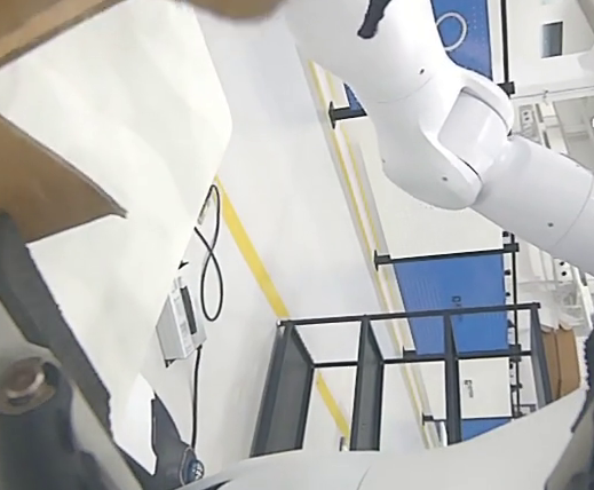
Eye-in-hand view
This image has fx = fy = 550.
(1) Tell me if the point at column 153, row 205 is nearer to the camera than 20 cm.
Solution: no
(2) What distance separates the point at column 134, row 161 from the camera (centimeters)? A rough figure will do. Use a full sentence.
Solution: The z-distance from the camera to the point at column 134, row 161 is 51 cm.
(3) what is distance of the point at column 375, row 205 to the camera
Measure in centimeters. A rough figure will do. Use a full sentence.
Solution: From where the picture was taken, the point at column 375, row 205 is about 394 cm away.
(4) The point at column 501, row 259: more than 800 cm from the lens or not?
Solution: no
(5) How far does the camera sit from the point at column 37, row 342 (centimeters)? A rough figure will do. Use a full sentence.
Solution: Seen from the camera, the point at column 37, row 342 lies at a depth of 9 cm.
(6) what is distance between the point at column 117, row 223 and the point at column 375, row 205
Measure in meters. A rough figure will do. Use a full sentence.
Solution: Measured point to point, the point at column 117, row 223 and the point at column 375, row 205 are 3.55 m apart.
